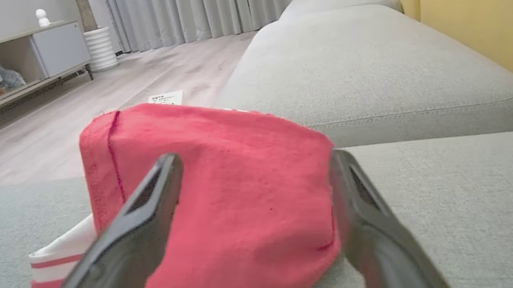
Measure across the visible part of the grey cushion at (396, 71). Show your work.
Physical size ≈ 51.5 cm
Endpoints: (223, 88), (494, 62)
Size in the image = √((494 − 223)² + (88 − 62)²) = 272 px
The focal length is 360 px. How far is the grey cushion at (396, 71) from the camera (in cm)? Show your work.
Distance from the camera = focal length × physical size / size in the image = 360 × 51.5 / 272 = 68.2 cm
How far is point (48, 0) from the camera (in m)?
3.06
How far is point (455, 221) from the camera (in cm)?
25.7
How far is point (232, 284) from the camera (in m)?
0.20
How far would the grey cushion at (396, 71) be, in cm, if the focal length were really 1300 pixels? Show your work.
Distance from the camera = focal length × physical size / size in the image = 1300 × 51.5 / 272 = 246.1 cm
